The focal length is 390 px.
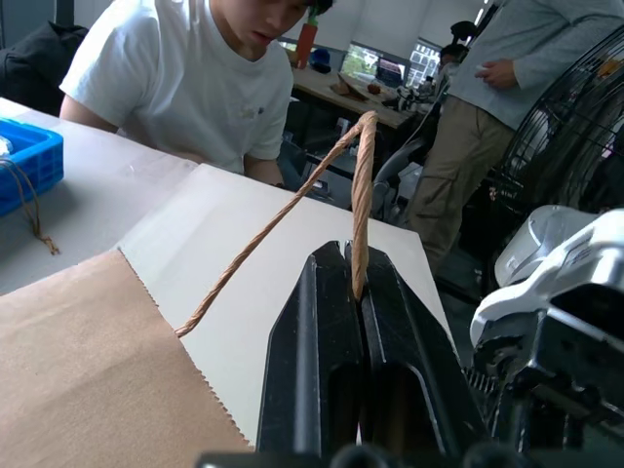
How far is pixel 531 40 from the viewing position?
1146 millimetres

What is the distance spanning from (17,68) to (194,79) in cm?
30.1

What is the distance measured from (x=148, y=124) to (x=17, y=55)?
0.831ft

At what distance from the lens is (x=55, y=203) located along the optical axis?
41.7cm

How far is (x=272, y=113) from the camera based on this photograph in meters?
0.889

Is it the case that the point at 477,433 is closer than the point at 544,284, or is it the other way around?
the point at 477,433

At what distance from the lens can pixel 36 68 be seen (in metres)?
0.691

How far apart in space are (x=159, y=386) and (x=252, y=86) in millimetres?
787

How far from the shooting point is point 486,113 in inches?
50.05

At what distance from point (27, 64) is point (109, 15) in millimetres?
191

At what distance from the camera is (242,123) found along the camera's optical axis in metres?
0.850

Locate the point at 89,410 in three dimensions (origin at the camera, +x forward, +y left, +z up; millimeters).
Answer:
(102, 60, -47)

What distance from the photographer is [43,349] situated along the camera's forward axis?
0.114 m

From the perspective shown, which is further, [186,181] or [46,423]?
[186,181]

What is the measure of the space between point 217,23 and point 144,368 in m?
0.739

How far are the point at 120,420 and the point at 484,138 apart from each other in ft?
4.615

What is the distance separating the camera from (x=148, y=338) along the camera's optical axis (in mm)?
122

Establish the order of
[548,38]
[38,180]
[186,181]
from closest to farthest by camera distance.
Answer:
[38,180], [186,181], [548,38]

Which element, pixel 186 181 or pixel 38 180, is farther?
pixel 186 181

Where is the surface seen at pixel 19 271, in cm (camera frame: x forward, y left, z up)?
(32.8, 25.2, -3.2)

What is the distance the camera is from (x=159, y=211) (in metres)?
0.475

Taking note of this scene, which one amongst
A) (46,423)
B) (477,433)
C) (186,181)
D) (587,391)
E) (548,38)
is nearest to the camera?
(477,433)

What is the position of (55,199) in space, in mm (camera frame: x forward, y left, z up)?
(422, 284, 39)
